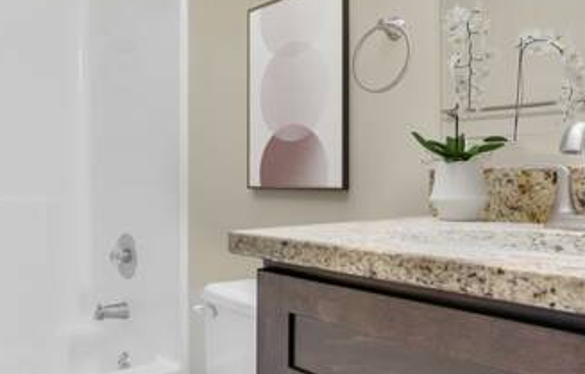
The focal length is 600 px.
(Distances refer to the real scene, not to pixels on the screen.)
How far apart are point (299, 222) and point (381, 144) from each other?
1.11 ft

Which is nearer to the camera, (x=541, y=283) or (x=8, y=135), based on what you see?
(x=541, y=283)

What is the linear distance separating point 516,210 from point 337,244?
0.60m

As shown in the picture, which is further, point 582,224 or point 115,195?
point 115,195

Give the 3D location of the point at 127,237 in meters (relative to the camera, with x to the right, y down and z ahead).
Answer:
(-0.64, 0.19, 2.25)

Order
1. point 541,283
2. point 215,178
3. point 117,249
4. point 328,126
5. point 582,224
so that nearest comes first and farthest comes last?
point 541,283 < point 582,224 < point 328,126 < point 215,178 < point 117,249

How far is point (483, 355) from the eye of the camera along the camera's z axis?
0.59 meters

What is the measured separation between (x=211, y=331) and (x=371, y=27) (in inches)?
32.8

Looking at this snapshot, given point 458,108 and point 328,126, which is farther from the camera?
point 328,126

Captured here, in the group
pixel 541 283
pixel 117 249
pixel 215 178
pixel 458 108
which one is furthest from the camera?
pixel 117 249

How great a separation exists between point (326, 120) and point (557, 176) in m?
0.57

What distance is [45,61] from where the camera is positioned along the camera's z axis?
2.40 meters

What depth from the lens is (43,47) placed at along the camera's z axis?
2393mm

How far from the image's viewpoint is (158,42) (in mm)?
2105

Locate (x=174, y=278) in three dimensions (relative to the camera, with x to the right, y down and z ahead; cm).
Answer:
(-41, 31, 201)

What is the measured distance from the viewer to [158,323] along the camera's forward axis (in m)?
2.08

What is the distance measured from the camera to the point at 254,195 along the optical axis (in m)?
1.76

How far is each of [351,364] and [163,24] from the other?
1659 mm

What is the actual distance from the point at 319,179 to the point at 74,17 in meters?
1.57

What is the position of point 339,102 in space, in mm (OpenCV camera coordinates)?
(108, -208, 1493)

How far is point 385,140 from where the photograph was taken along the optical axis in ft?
4.64

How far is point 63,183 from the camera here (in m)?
2.45

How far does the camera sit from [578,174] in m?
1.12
